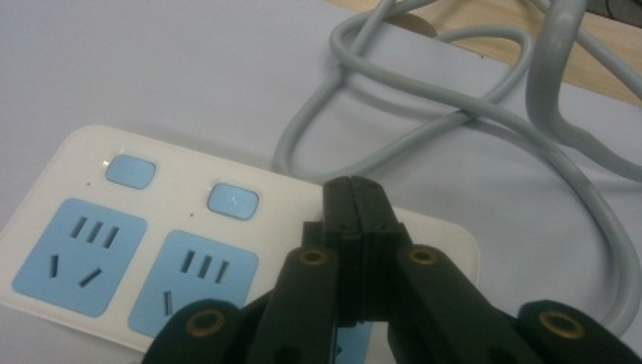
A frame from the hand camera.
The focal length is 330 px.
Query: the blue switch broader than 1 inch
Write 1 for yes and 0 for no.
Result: 0
